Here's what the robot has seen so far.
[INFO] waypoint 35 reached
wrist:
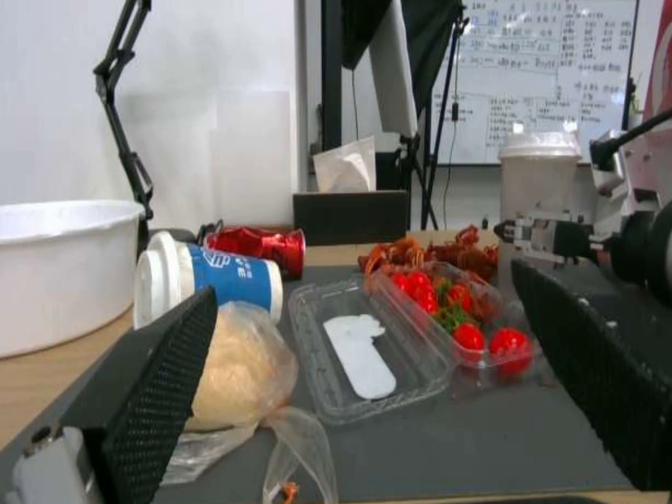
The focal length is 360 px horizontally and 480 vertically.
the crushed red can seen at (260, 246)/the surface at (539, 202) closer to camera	surface at (539, 202)
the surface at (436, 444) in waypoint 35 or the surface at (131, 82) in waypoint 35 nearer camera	surface at (436, 444) in waypoint 35
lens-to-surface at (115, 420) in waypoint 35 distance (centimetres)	6.7
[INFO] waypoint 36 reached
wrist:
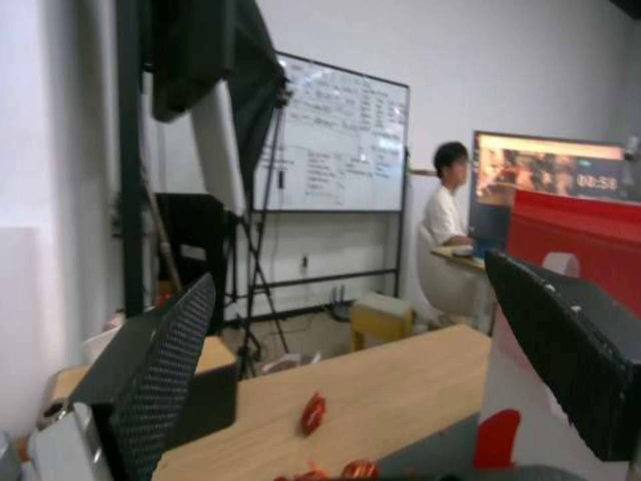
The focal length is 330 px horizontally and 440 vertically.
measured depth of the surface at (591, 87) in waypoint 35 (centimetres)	251.7
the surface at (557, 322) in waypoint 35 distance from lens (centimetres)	9.9
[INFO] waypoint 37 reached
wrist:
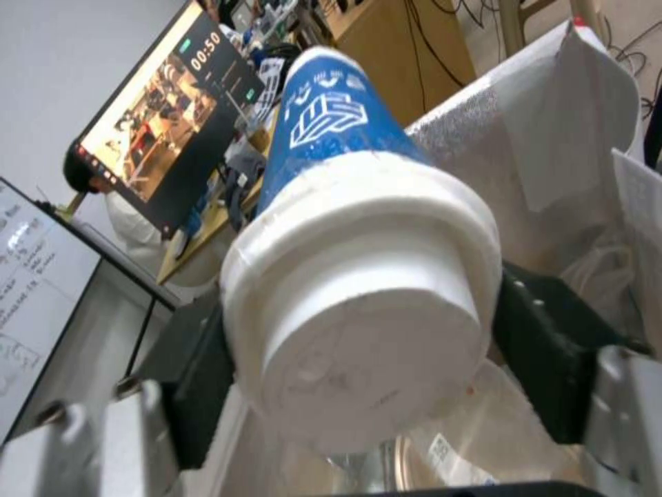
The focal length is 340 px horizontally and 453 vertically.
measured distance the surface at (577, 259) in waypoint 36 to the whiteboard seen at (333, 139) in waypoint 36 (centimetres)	237.3
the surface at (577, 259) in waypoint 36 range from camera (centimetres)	31.9
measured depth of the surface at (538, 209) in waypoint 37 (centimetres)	31.3
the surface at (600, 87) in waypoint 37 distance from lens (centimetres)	25.7
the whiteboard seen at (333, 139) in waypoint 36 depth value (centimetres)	260.3
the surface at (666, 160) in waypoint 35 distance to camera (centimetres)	42.2
